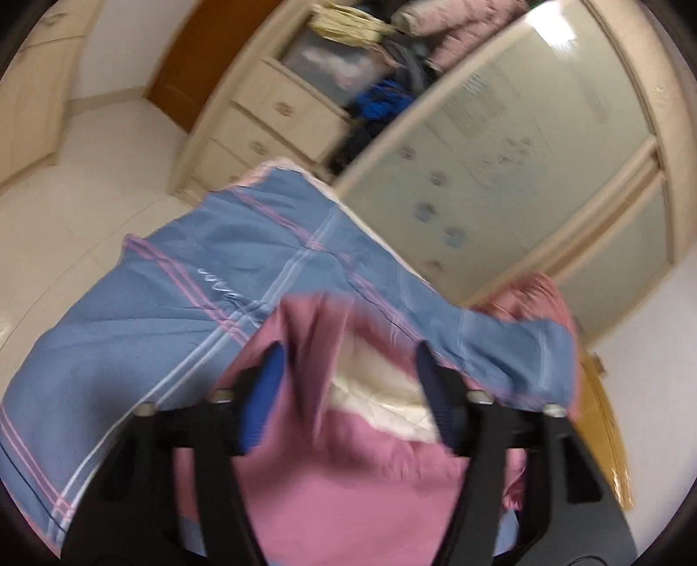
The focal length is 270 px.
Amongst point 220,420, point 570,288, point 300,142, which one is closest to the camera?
point 220,420

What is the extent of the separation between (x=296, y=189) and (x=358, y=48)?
22.93 inches

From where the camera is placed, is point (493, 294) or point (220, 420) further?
point (493, 294)

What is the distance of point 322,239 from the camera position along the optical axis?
0.592m

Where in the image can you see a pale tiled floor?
[87, 209]

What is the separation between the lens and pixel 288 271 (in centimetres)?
46.6

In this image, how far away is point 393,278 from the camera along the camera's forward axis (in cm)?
77.4

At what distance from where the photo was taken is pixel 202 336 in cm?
28.1

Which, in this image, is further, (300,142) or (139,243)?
(300,142)

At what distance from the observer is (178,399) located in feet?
0.715

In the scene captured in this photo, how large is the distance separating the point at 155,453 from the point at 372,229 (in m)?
0.989

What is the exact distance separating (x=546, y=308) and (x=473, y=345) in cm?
33.8

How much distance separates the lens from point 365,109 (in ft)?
2.484

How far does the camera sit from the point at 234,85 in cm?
72.1

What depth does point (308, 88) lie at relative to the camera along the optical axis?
2.511 feet

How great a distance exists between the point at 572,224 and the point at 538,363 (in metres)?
0.639

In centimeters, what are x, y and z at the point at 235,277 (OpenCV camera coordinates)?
(-16.5, -0.1, 36.4)

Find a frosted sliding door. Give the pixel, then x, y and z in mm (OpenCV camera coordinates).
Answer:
(523, 166), at (637, -411, 765)

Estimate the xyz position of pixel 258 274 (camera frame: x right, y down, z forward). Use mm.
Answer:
(-146, -7, 417)
